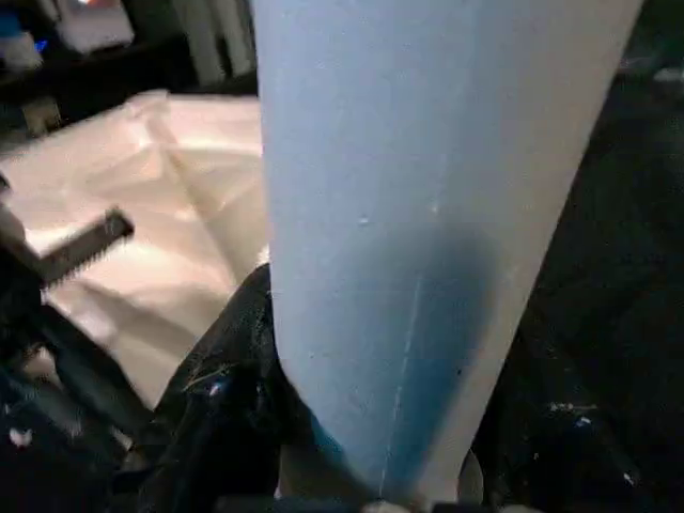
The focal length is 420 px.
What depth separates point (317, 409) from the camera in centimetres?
6.8

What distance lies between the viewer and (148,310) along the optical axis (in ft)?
0.764

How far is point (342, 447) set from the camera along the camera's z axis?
0.070m

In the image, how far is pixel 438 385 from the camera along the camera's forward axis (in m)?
0.062

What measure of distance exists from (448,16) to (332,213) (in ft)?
0.076

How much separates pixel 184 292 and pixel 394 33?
23.6 cm

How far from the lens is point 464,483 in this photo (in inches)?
3.20

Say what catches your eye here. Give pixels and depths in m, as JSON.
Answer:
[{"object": "leg", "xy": [428, 214], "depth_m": 0.046}]

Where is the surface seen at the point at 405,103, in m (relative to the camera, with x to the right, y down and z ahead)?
(0.006, -0.015, 0.041)

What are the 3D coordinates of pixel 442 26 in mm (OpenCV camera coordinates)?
(9, -20, 37)

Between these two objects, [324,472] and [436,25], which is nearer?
[436,25]

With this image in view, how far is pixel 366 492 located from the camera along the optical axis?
77 mm

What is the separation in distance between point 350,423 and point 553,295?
8.29 inches

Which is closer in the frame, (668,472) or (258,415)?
(258,415)

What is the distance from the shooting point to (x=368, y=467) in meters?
0.072

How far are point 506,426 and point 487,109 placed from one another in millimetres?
55

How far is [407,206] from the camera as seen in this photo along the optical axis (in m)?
0.046
